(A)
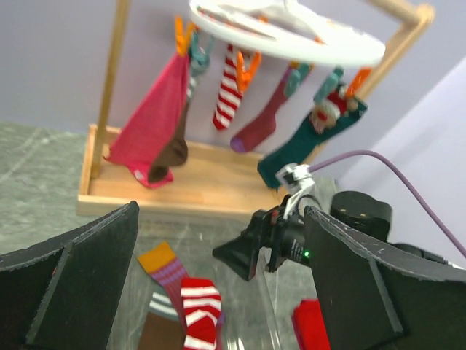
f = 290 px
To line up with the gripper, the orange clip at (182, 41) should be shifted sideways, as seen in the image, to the right.
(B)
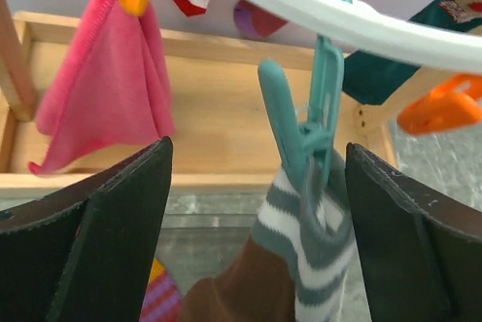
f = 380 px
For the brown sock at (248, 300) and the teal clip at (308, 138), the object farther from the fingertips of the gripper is the brown sock.
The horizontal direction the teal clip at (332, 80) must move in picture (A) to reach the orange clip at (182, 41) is left.
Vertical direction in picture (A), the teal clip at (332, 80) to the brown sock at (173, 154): down.
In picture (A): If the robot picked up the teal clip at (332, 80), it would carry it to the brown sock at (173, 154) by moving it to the left in the frame.
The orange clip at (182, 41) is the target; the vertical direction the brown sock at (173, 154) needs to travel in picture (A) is up.
